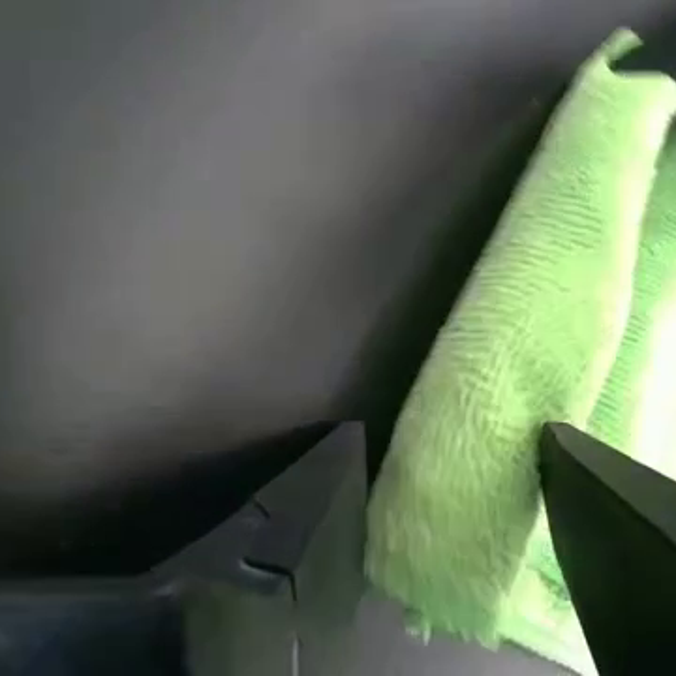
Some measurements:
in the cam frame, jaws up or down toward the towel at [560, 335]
Up
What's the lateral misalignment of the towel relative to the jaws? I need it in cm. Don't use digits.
Right two centimetres
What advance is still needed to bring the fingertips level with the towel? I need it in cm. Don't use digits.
One centimetre
